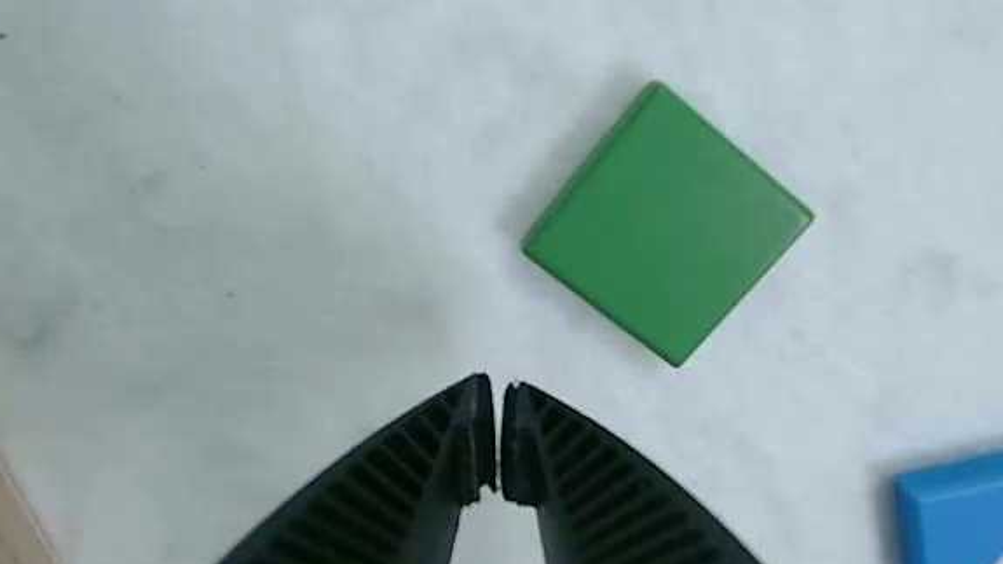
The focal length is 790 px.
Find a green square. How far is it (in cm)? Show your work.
Location: (668, 224)
Endpoints: (596, 308), (734, 146)
Span in pixels = √((734 - 596)² + (308 - 146)²) = 213 px
Physical span ≈ 3.6 cm
Distance = focal length × physical span / span in pixels = 790 × 3.6 / 213 = 13.4 cm
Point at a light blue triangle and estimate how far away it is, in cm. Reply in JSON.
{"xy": [975, 524], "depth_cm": 15.5}
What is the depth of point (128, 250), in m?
0.148
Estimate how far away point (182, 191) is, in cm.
14.4
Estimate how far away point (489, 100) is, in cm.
13.9
